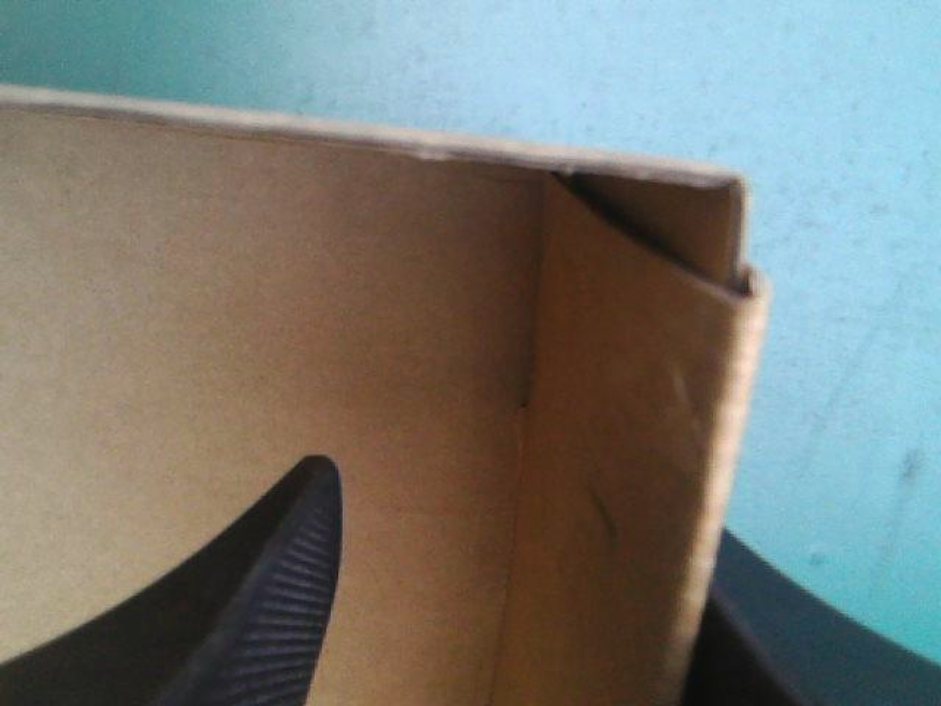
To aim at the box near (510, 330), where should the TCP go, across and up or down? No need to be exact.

Slide 10 mm right and 3 mm up.

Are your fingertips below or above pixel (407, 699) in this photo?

The fingertips appear above pixel (407, 699) in the photo.

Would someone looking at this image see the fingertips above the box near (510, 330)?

No.

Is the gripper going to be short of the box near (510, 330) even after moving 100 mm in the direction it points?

no

